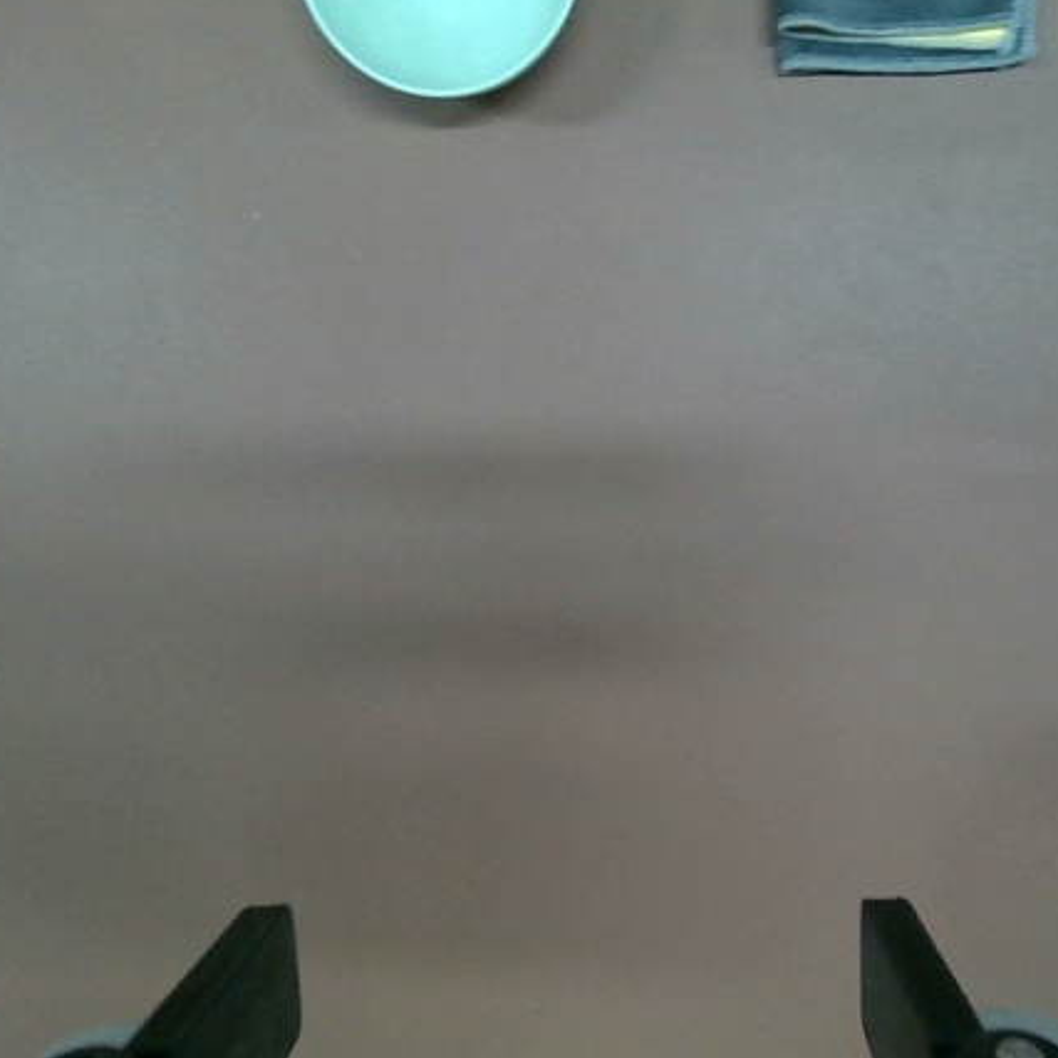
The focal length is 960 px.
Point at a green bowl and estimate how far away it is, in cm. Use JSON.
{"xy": [432, 30], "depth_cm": 47.9}
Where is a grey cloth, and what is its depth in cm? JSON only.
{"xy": [846, 18], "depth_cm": 46.3}
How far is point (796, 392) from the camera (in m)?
0.516
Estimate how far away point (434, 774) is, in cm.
58.4
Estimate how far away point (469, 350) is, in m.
0.525
